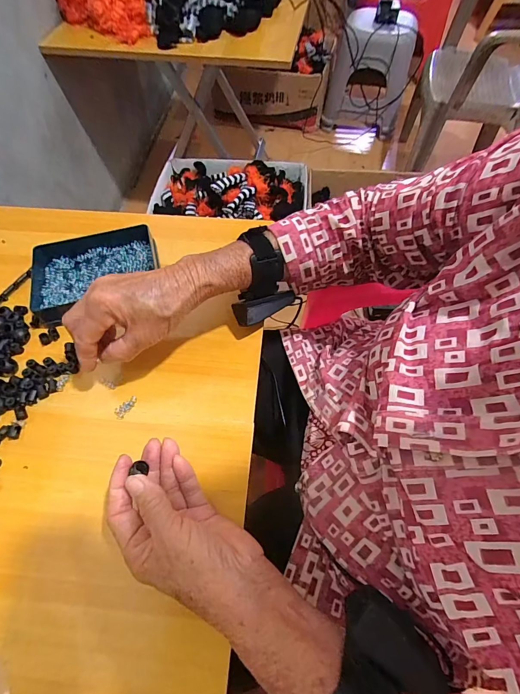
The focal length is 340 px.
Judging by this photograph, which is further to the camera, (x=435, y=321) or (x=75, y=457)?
(x=75, y=457)

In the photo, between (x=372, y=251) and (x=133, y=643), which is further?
(x=372, y=251)

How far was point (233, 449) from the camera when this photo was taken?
336 mm

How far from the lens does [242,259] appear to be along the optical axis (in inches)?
13.21

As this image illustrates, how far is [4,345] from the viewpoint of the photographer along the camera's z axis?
38.2cm

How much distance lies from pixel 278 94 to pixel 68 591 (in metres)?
1.716

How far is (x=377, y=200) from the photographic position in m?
0.338

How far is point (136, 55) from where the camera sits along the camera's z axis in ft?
2.664

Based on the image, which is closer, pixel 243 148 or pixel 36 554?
pixel 36 554

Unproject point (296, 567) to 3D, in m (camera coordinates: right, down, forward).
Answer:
(0.036, 0.220, 0.340)

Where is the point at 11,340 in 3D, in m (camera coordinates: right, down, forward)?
(-0.283, -0.008, 0.386)

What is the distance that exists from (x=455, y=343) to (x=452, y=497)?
0.105 meters

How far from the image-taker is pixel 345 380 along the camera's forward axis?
0.353 m

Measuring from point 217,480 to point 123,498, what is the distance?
8.5 cm

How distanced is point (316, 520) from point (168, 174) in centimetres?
94.7

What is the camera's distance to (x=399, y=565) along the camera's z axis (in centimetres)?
28.2

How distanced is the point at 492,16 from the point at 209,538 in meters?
2.935

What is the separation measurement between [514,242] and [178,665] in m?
0.384

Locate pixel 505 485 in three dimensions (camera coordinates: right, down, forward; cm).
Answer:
(14.9, 8.4, 20.9)

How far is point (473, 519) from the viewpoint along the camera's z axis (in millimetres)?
213

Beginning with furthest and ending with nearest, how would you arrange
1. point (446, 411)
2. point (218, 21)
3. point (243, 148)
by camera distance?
point (243, 148), point (218, 21), point (446, 411)

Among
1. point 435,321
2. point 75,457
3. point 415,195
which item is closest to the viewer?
point 435,321

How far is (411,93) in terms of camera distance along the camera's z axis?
1.400 m
